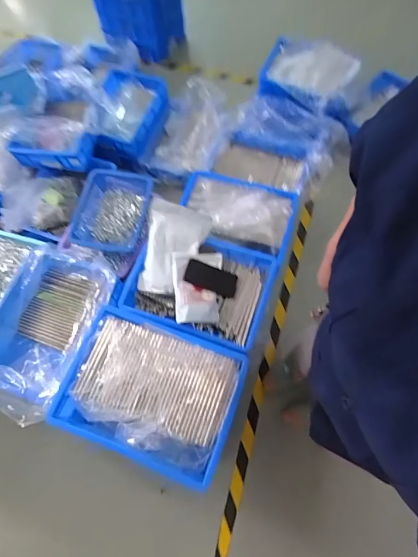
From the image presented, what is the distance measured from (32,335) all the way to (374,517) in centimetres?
129.4

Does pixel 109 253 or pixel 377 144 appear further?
pixel 109 253

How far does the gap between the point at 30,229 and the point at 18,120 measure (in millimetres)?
429

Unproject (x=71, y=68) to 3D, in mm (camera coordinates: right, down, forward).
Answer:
(-584, -893, 1432)

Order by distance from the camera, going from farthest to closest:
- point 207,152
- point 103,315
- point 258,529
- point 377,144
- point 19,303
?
point 207,152 > point 258,529 > point 19,303 > point 103,315 > point 377,144

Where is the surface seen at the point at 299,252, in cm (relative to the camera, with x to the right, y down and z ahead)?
(40.2, -11.6, 149.4)

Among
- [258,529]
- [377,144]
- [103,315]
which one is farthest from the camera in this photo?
[258,529]

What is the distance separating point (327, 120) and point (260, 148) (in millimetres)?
413

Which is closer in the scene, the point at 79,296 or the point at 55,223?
the point at 79,296

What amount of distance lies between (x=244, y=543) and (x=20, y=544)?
2.651ft

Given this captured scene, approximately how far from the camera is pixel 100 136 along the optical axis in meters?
1.415

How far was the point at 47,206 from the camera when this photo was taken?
1.359m

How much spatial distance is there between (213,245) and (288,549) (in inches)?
41.16

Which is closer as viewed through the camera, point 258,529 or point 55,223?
point 258,529

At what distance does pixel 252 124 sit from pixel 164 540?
168.2 centimetres

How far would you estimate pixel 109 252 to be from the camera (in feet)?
3.809

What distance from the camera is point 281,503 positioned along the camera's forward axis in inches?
46.91

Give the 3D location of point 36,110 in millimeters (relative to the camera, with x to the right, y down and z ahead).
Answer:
(-688, -667, 1337)

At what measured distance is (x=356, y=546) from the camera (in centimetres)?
110.9

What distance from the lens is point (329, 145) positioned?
1.519 metres

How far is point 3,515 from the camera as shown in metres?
1.289

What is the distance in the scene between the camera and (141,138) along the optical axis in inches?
62.54

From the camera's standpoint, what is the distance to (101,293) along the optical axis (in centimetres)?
101.6
